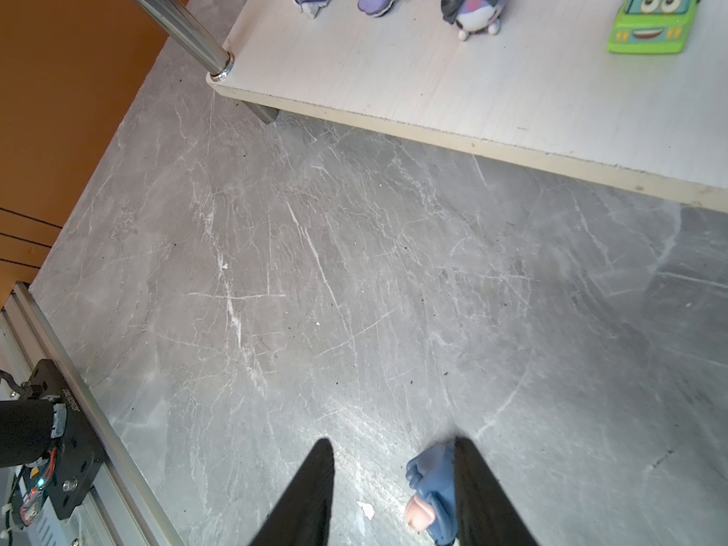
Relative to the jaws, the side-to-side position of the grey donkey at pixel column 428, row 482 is 18mm to the right.
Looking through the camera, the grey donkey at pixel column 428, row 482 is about 177mm away.
